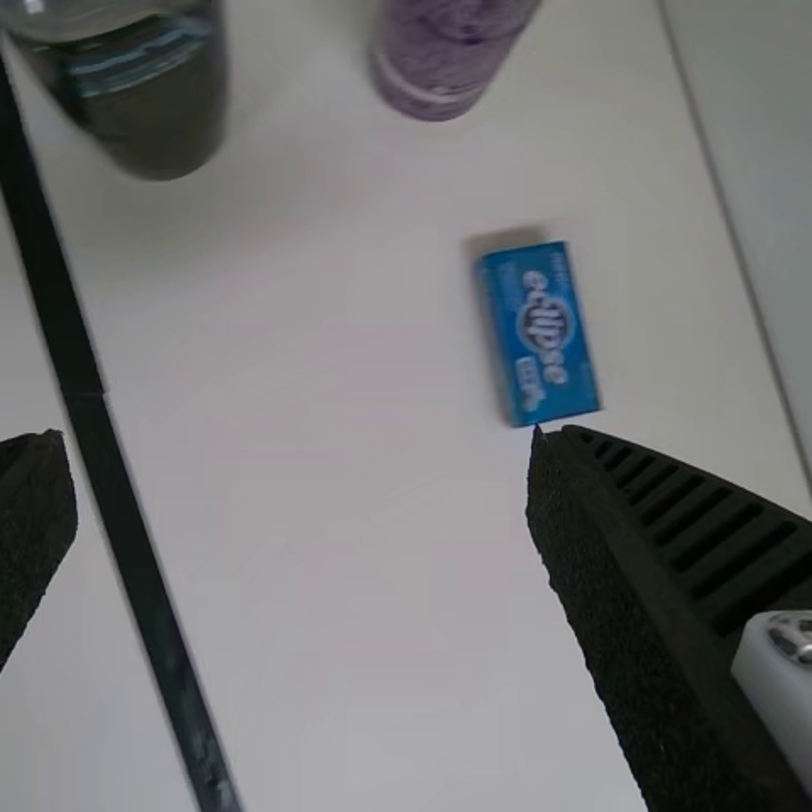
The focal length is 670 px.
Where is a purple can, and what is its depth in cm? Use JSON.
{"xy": [438, 49], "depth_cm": 24.9}
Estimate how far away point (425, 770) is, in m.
0.297
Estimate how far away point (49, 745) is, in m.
0.283
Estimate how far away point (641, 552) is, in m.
0.080
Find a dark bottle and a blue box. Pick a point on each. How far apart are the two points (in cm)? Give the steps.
Dark bottle: at (134, 68), depth ≈ 19.4 cm
Blue box: at (528, 291), depth ≈ 28.7 cm
Gap in the image plane ≈ 14.9 cm
Depth gap = 28.7 - 19.4 = 9.3 cm
Distance = sqrt(gap in the image plane^2 + depth gap^2) = sqrt(14.9^2 + 9.3^2) = 17.6 cm
